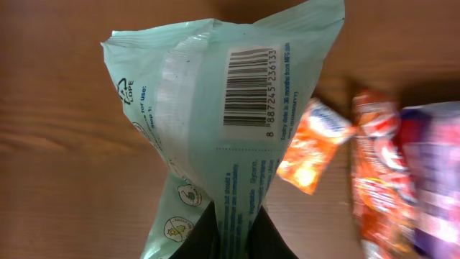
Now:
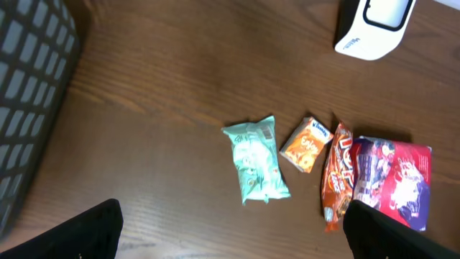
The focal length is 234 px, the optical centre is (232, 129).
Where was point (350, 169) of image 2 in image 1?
[398, 171]
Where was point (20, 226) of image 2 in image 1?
out of view
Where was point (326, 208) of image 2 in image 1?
[366, 243]
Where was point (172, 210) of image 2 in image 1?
out of view
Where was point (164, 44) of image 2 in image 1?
[68, 47]
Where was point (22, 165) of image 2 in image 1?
out of view
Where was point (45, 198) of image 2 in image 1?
out of view
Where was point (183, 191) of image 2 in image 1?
[141, 243]
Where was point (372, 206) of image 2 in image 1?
[458, 240]
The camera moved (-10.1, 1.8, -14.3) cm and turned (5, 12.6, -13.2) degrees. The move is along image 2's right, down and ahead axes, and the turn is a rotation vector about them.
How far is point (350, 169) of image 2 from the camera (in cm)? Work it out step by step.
Match in image 1: (398, 171)
Lens distortion: small
Without the rotation = (398, 171) rotated by (-5, -12.6, 13.2) degrees = (319, 215)
Parallax in y = 215 − 169 = 46 px
Pixels from centre = 215 − 129 = 86 px
Depth = (focal length × move down − pixels from centre × move ahead) / parallax = (234 × 1.8 − 86 × (-14.3)) / 46 = (421.2 − (-1229.8)) / 46 = 1651 / 46 = 35.9 cm
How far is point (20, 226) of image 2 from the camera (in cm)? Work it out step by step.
Match in image 1: out of view, so can't triangulate
Estimated depth ≈ 30.9 cm
